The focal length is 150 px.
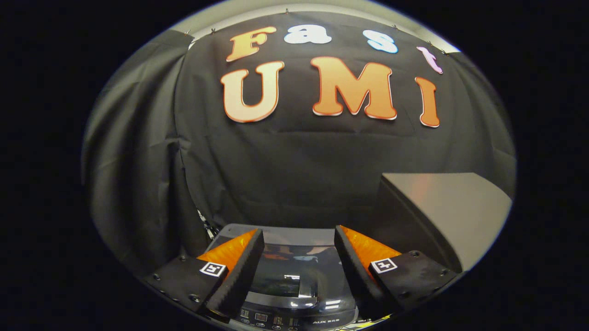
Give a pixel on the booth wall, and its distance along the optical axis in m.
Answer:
(299, 174), 0.620 m

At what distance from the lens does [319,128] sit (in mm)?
556

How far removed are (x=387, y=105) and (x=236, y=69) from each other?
0.723m

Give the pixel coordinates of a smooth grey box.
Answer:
(451, 207)

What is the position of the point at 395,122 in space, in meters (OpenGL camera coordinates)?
(0.409, 0.220, -0.503)

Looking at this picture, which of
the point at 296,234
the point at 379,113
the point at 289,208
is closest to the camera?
the point at 296,234

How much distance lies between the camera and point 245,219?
748 millimetres

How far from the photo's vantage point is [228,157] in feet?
2.108

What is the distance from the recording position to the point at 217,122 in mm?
600

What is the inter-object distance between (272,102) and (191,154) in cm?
48.9

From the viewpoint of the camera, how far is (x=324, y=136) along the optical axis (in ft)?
1.845

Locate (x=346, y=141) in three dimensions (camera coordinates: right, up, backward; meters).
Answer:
(0.187, 0.118, -0.556)

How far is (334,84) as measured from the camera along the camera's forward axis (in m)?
0.493

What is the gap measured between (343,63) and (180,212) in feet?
3.732

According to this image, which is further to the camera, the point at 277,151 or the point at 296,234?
the point at 277,151

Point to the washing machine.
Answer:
(294, 317)

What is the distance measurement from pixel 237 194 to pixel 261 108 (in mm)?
483

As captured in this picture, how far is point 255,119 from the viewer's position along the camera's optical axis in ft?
1.892

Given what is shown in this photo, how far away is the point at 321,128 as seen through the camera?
555mm

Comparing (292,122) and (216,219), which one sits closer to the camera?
(292,122)
